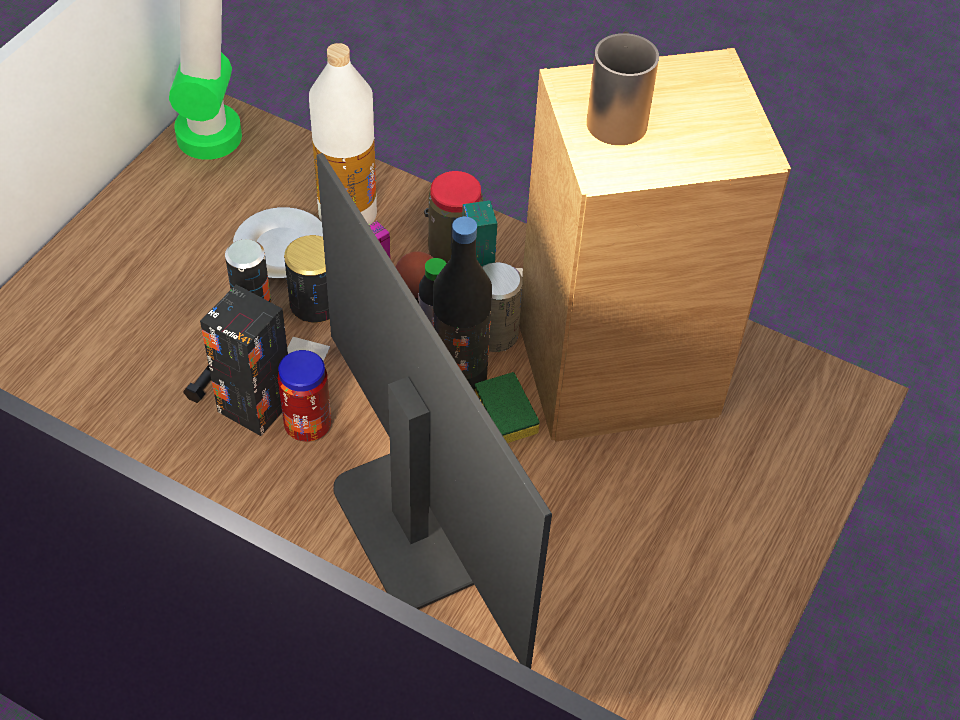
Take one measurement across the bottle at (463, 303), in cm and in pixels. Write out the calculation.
Real span: about 7.2 cm
Edge pixels: (433, 303), (490, 303)
Apparent span = 490 - 433 = 57 px
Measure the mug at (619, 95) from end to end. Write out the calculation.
Real span: about 12.1 cm
Edge pixels: (612, 144), (630, 34)
Apparent span = sqrt((630 - 612)^2 + (144 - 34)^2) = 111 px
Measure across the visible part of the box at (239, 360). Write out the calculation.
Real span: about 9.6 cm
Edge pixels: (209, 364), (285, 355)
Apparent span = sqrt((285 - 209)^2 + (364 - 355)^2) = 77 px
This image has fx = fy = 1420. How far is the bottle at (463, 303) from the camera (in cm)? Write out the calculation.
Depth = focal length * real span / apparent span = 1420 * 7.2 / 57 = 179.4 cm
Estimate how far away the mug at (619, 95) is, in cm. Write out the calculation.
Depth = focal length * real span / apparent span = 1420 * 12.1 / 111 = 154.8 cm
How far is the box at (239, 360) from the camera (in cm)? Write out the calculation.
Depth = focal length * real span / apparent span = 1420 * 9.6 / 77 = 177.0 cm
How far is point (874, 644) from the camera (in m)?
2.455
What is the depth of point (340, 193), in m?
1.602
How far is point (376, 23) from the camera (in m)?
3.429
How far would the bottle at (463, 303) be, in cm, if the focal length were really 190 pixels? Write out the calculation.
Depth = focal length * real span / apparent span = 190 * 7.2 / 57 = 24.0 cm
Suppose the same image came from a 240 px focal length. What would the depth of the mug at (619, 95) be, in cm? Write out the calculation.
Depth = focal length * real span / apparent span = 240 * 12.1 / 111 = 26.2 cm
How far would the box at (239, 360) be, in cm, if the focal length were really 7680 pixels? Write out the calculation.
Depth = focal length * real span / apparent span = 7680 * 9.6 / 77 = 957.5 cm
